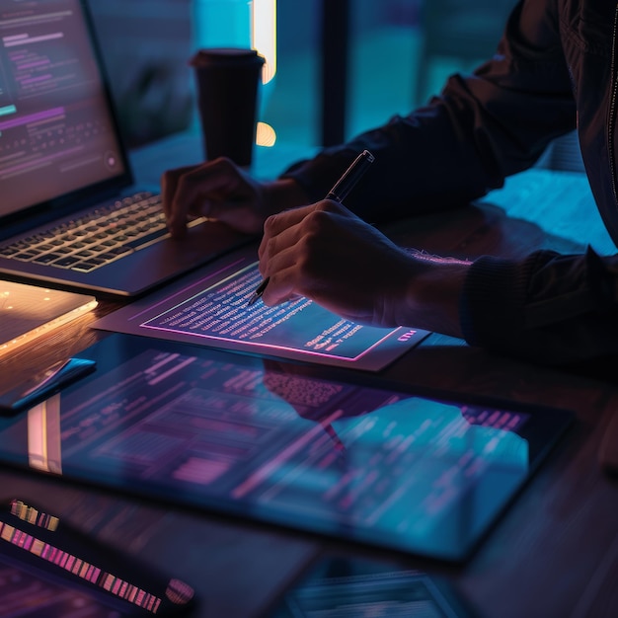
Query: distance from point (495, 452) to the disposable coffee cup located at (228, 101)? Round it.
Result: 0.8m
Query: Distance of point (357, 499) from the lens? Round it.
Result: 0.8m
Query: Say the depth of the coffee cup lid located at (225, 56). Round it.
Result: 1.5m
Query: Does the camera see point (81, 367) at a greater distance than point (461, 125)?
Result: no
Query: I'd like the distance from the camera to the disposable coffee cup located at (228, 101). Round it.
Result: 1.5m
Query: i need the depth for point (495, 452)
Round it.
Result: 0.9m
